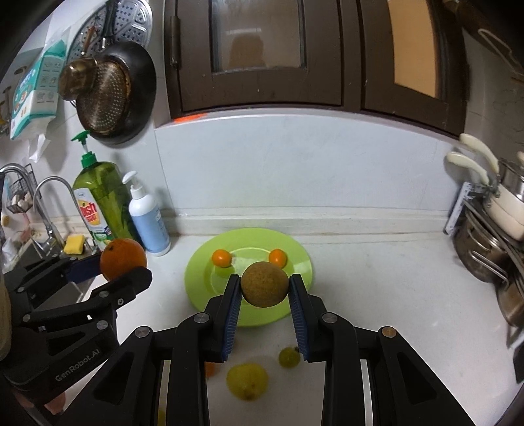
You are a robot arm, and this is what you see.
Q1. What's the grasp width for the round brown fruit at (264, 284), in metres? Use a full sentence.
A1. Measured across, the round brown fruit at (264, 284) comes to 0.026 metres.

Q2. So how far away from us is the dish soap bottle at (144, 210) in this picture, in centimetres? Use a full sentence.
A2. The estimated depth of the dish soap bottle at (144, 210) from the camera is 32.5 centimetres.

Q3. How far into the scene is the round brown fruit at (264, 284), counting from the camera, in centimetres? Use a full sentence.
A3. The camera sees the round brown fruit at (264, 284) at a depth of 10.3 centimetres.

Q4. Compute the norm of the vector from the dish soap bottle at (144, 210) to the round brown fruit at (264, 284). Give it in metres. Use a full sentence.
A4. Measured in 3D, the distance from the dish soap bottle at (144, 210) to the round brown fruit at (264, 284) is 0.320 metres.

